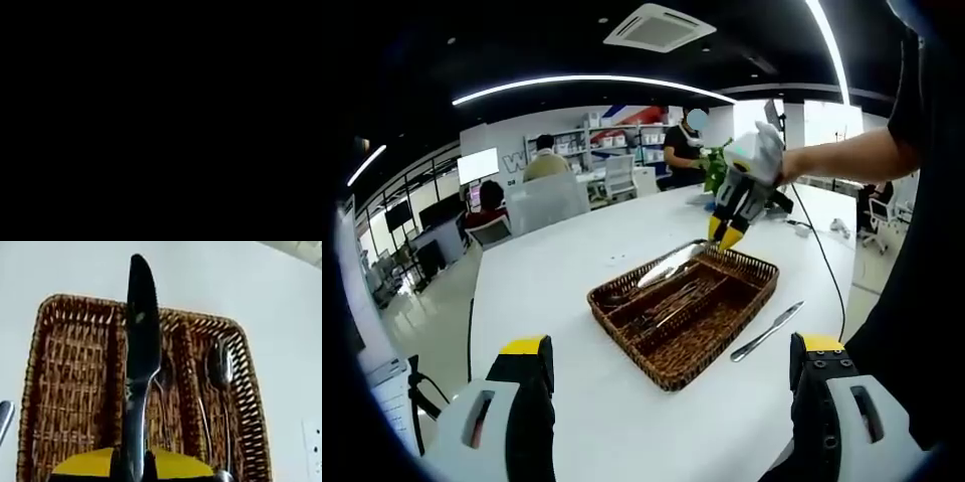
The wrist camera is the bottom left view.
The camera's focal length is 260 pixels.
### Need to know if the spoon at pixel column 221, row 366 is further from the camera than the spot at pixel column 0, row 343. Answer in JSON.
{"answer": true}

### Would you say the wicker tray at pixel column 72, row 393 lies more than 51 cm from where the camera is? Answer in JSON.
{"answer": false}

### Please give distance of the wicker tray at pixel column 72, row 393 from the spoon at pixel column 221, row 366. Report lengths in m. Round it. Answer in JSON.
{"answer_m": 0.18}

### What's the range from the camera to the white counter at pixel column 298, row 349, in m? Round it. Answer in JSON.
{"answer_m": 0.44}

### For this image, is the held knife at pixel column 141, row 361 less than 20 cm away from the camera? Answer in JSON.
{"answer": true}

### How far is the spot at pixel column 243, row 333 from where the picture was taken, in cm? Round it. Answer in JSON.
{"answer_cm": 33}

